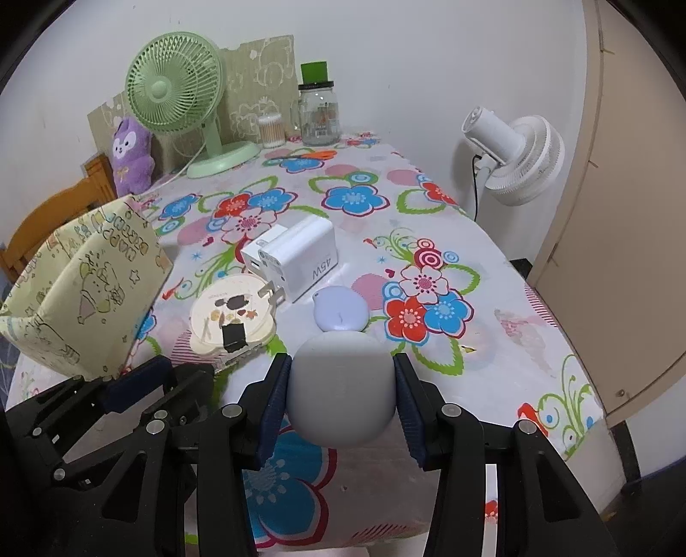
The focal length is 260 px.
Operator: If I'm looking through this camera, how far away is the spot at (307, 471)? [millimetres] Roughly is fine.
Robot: The distance between the lens and the spot at (307, 471) is 120 millimetres.
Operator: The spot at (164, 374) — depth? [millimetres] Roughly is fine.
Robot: From the viewpoint of this photo, the spot at (164, 374) is 131 millimetres away.
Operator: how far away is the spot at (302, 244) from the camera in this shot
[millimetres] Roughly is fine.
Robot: The spot at (302, 244) is at a depth of 184 millimetres.
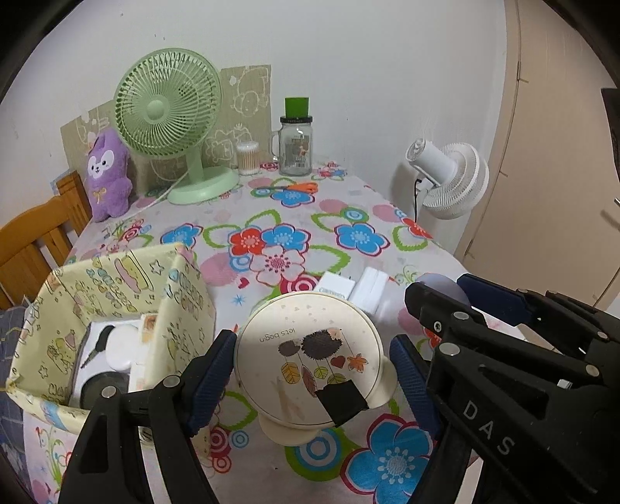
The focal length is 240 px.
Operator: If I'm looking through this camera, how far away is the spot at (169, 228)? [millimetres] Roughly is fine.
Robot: The distance between the lens and the spot at (169, 228) is 366 millimetres.
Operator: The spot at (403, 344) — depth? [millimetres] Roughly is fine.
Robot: From the viewpoint of this photo, the spot at (403, 344) is 98 millimetres away.
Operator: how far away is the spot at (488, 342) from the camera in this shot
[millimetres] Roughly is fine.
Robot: The spot at (488, 342) is at a depth of 62 millimetres.
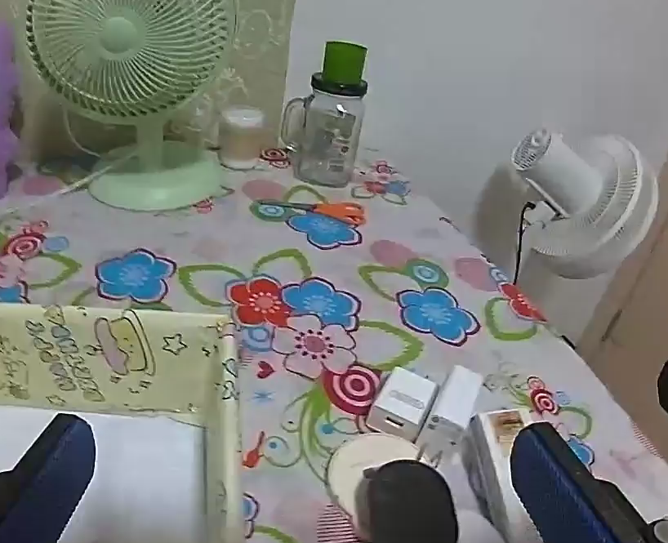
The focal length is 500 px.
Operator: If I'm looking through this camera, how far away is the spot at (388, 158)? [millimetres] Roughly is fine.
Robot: The distance between the lens and the spot at (388, 158) is 852 millimetres.
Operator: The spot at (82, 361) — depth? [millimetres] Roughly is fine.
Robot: From the viewpoint of this photo, the spot at (82, 361) is 276 millimetres away.
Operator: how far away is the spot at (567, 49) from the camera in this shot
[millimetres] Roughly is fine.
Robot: The spot at (567, 49) is at a depth of 847 millimetres.
